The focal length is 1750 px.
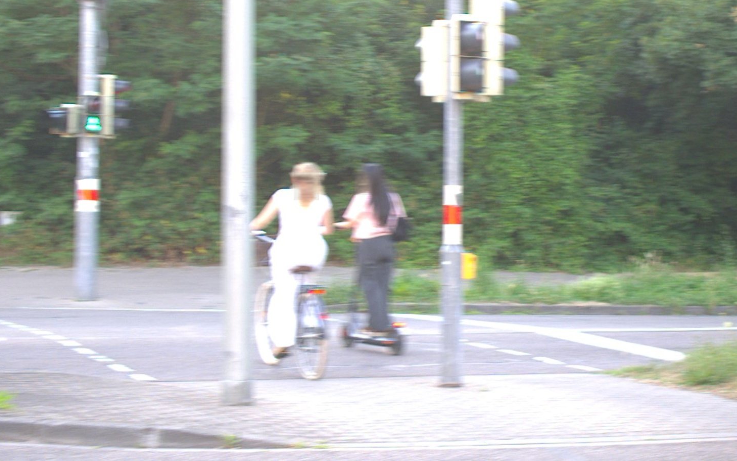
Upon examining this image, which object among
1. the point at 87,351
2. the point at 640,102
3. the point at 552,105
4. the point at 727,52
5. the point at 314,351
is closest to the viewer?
the point at 314,351

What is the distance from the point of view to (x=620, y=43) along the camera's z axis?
32.1 m

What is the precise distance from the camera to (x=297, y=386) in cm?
1362

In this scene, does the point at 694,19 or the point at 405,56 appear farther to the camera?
the point at 405,56

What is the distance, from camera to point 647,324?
21353 mm

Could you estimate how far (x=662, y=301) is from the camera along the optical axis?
2425 centimetres

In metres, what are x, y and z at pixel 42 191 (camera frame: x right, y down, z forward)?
(-6.00, -0.71, 32.27)

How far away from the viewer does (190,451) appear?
1012 centimetres

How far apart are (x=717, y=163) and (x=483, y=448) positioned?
1027 inches

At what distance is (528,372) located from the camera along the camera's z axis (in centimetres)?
1517

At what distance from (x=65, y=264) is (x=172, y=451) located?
21144mm

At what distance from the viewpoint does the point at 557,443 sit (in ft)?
35.2

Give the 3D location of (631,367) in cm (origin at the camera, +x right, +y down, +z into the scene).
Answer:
(238, 124, 1584)

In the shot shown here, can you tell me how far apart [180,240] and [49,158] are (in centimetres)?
597

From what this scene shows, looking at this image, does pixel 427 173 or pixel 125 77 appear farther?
pixel 427 173

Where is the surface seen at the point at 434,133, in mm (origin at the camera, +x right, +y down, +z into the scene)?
(1302, -1888, 34277)

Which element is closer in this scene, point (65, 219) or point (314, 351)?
point (314, 351)

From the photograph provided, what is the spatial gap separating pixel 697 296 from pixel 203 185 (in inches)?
414

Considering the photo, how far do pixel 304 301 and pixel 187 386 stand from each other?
1255 millimetres

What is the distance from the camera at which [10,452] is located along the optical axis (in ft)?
32.8

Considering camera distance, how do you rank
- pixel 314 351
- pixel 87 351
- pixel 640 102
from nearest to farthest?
pixel 314 351, pixel 87 351, pixel 640 102

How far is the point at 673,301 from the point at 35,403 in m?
14.7

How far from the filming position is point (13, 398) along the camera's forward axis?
1099 centimetres
